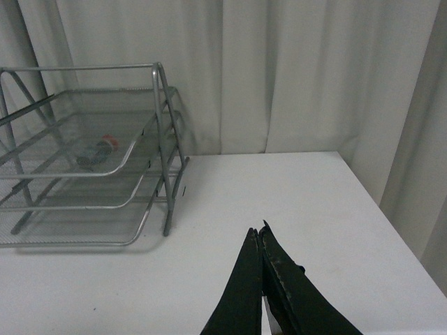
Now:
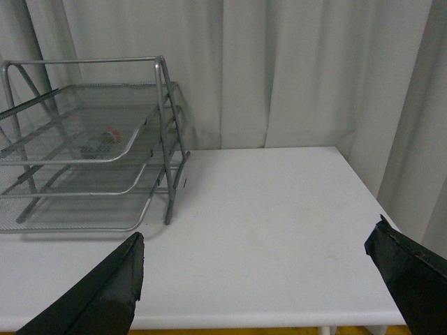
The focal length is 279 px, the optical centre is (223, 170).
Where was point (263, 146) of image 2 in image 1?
[264, 151]
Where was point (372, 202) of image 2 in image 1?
[376, 212]
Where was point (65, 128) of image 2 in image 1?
[61, 135]
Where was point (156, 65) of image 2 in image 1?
[154, 72]
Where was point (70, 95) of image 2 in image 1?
[67, 100]
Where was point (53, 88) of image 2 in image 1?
[49, 93]
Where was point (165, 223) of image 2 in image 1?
[164, 235]
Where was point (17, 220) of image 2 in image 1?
[12, 232]
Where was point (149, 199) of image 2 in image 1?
[147, 212]
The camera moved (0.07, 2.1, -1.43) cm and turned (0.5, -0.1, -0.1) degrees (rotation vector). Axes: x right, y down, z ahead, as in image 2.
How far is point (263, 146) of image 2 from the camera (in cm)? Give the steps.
In image 1: (264, 151)
Lens distortion: small
Without the rotation = (264, 151) rotated by (-0.5, 0.1, 0.1) degrees = (265, 154)
Parallax in y = 154 − 146 = 8 px, too small to triangulate
Depth by eye ≈ 72.3 cm
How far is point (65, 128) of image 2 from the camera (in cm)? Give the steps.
In image 1: (61, 135)
Lens distortion: small
Without the rotation = (61, 135) rotated by (-0.5, 0.1, 0.1) degrees = (62, 137)
Parallax in y = 137 − 128 = 9 px, too small to triangulate
Depth by eye ≈ 52.4 cm
